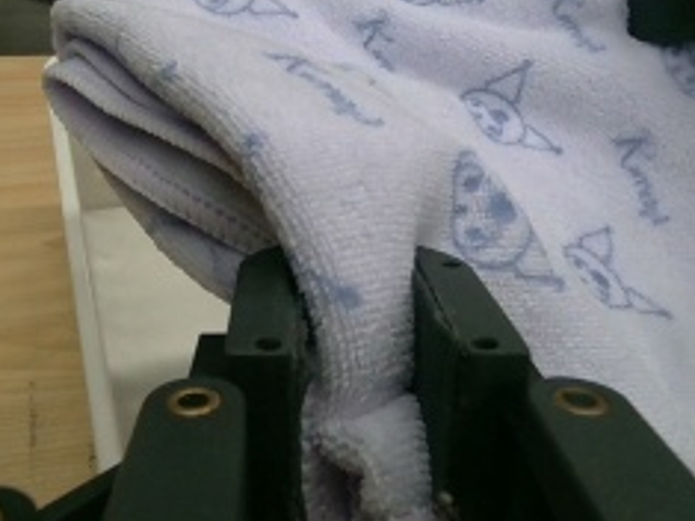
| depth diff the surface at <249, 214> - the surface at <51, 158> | -9.0 inches |
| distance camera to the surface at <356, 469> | 3.5 inches |
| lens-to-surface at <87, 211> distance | 12.3 inches |
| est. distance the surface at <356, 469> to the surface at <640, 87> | 5.8 inches |
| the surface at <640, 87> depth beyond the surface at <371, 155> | 3.0 inches |
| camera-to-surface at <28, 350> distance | 10.1 inches |
